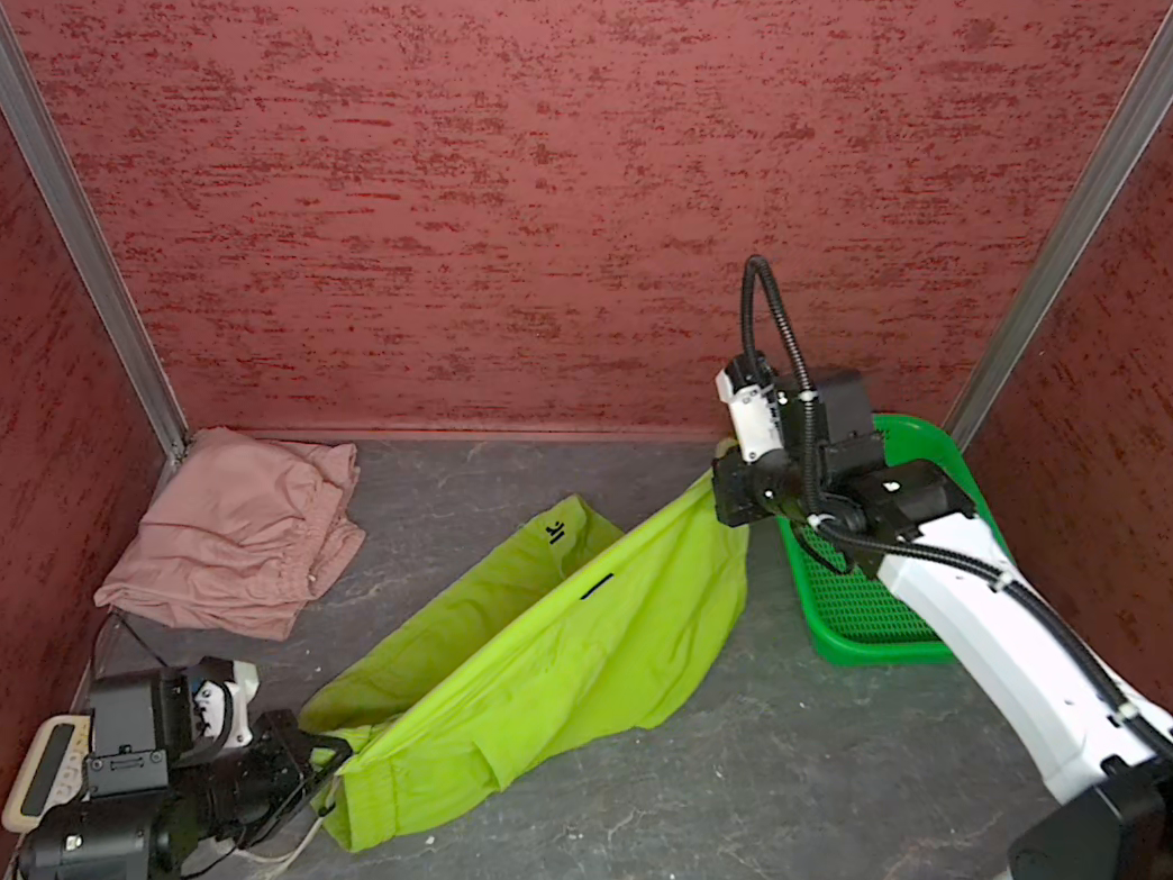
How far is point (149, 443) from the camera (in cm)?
121.8
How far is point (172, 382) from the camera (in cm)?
119.4
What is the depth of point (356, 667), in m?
0.978
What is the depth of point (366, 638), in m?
1.024
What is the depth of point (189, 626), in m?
1.016
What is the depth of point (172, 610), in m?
1.019
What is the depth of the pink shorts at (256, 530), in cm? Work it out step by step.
Opposite edges: (149, 510), (362, 549)
True size ≈ 30.0 cm
Size in the image = √((362 - 149)² + (549 - 510)²) = 217 px
Focal length ≈ 810 px
Distance from the camera = focal length · true size / size in the image = 810 · 30.0 / 217 = 112.0 cm
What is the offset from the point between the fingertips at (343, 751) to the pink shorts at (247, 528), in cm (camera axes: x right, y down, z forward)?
-21.1, -19.1, 36.4
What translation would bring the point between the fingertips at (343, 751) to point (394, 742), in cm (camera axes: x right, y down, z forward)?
4.9, -1.2, -1.6
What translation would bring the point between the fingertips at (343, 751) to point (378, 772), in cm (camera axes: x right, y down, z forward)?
1.9, 4.0, 6.6
